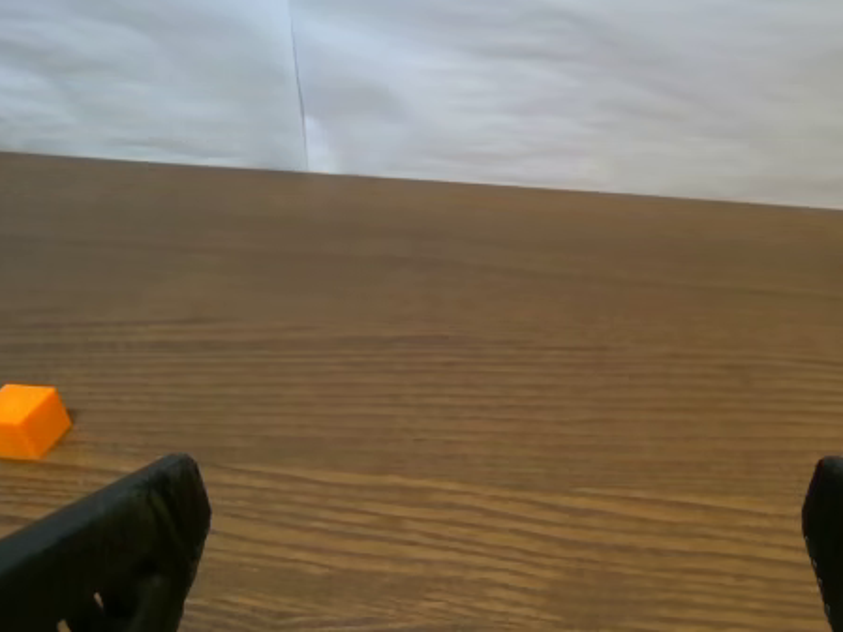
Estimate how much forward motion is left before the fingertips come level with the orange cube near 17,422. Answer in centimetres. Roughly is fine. Around 16 centimetres forward.
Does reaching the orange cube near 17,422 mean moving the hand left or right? The answer is left.
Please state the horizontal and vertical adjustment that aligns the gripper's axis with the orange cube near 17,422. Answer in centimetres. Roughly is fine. Go 24 centimetres left and 12 centimetres down.
